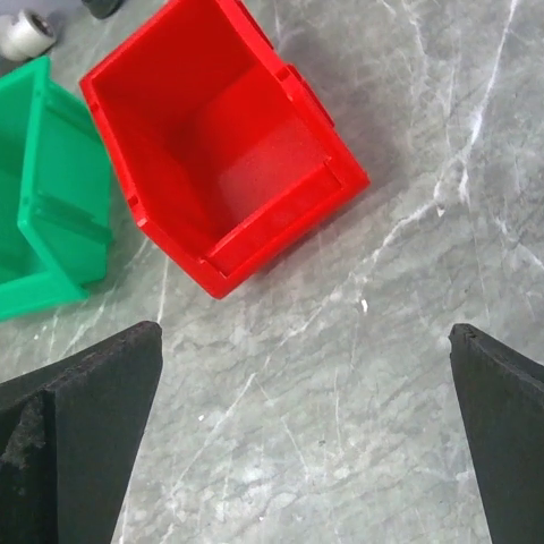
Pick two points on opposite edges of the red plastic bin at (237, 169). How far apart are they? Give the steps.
Actual size ≈ 12.2 cm
Edges: (127, 202), (296, 72)
Size in the image = √((296 - 127)² + (202 - 72)²) = 213 px
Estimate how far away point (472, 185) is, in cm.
29.1
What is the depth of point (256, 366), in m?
0.313
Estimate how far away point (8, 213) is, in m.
0.426
